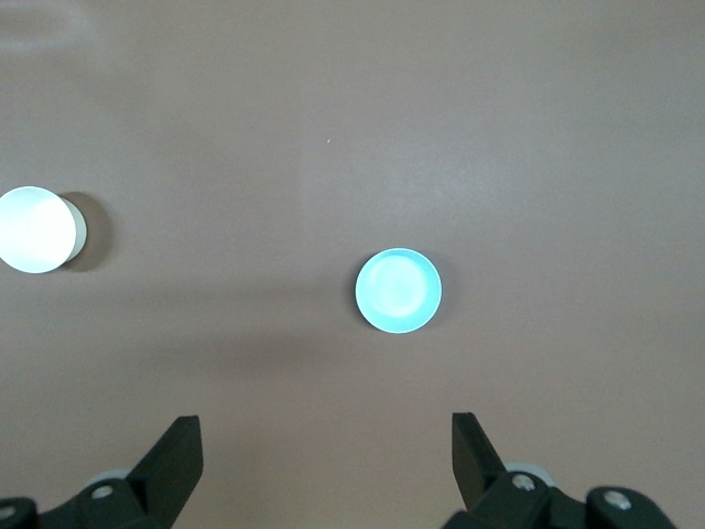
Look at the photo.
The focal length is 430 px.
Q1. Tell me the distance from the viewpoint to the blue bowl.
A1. 63 cm

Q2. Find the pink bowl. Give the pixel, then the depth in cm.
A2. pink bowl not found

